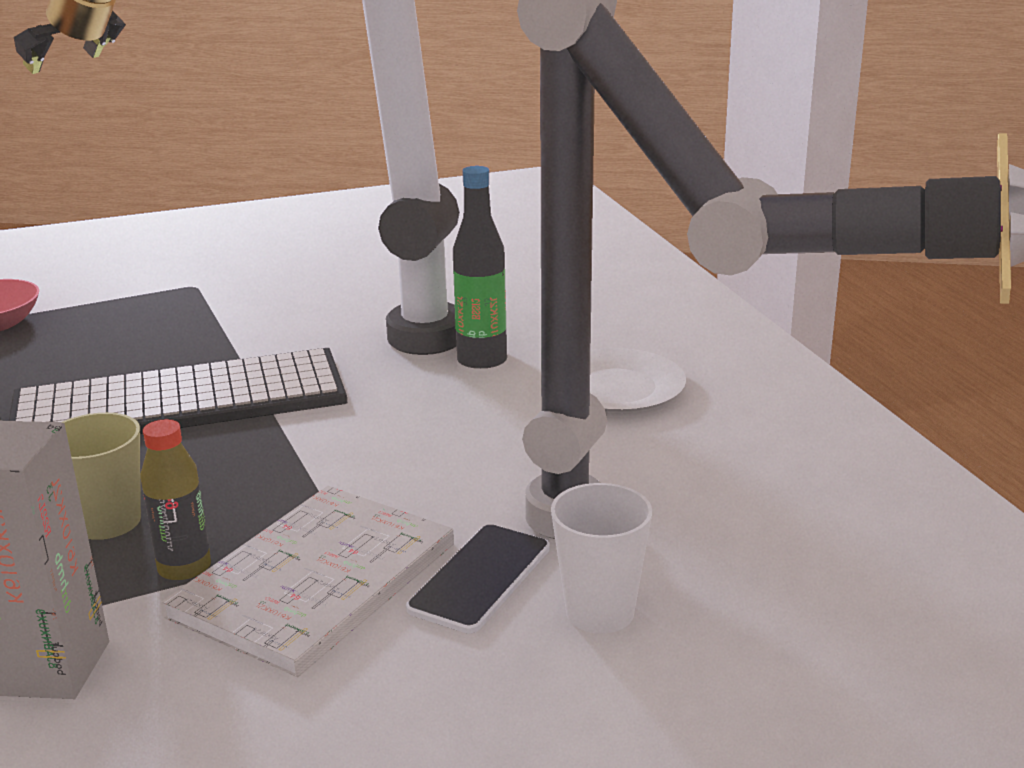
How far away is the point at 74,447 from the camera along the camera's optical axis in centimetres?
116.8

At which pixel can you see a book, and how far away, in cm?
[309, 579], 105.8 cm

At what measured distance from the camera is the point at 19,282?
1635mm

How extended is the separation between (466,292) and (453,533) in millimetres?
377

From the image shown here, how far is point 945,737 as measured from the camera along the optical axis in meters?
0.897

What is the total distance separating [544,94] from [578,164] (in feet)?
0.200

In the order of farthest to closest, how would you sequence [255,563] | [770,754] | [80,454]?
[80,454] > [255,563] > [770,754]

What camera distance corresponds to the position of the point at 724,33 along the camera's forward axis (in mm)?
3899

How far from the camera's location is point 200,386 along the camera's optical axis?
139.1 centimetres

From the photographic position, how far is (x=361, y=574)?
106.3 cm

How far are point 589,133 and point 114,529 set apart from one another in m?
0.566

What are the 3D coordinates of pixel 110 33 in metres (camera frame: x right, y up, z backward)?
(-0.495, 0.432, -1.532)

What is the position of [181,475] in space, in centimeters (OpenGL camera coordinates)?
(-27.9, -7.7, -105.1)

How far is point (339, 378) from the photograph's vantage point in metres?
1.409

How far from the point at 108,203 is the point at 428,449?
3.621m

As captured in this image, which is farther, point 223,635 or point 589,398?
point 589,398

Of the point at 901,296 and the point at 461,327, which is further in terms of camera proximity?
the point at 901,296

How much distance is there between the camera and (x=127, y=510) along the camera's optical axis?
1149 millimetres
